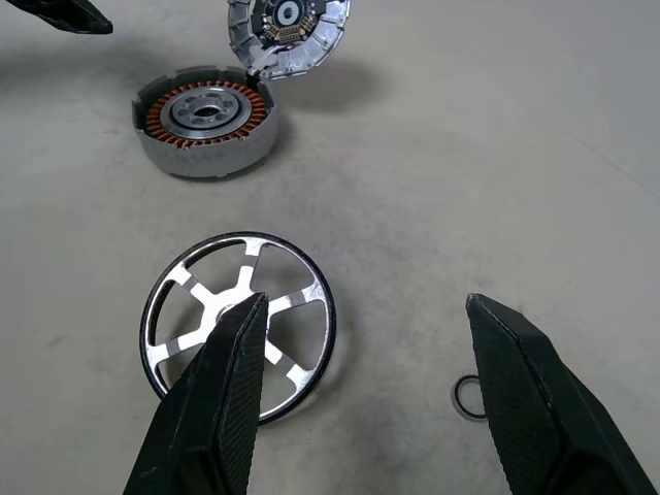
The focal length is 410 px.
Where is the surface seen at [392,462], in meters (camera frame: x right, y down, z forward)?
(0.026, 0.084, 0.156)

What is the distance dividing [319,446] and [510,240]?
147 mm

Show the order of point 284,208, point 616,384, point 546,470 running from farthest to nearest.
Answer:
point 284,208
point 616,384
point 546,470

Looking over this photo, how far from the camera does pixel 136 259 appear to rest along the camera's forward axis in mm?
211

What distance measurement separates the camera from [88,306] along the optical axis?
7.50 inches

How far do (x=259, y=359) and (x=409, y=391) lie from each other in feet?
0.334

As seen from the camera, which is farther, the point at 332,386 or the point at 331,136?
the point at 331,136

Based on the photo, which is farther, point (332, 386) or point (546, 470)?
point (332, 386)

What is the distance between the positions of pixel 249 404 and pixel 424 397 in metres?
0.112

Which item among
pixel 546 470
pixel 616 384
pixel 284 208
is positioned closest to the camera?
pixel 546 470

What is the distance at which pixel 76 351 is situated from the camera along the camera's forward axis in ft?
0.578

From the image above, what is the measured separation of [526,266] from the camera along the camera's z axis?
0.212 meters

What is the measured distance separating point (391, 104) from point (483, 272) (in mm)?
154

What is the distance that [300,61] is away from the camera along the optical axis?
0.255 meters

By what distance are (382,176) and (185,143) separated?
12.1 centimetres

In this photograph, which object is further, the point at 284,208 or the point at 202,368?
the point at 284,208

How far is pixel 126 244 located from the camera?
217 mm

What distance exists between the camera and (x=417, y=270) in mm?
211

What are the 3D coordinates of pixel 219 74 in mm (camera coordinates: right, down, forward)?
(-73, -116, 277)

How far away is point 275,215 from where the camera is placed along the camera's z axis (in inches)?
9.25

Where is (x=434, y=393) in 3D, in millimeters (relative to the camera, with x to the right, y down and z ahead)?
(47, 63, 172)

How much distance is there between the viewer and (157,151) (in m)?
0.239
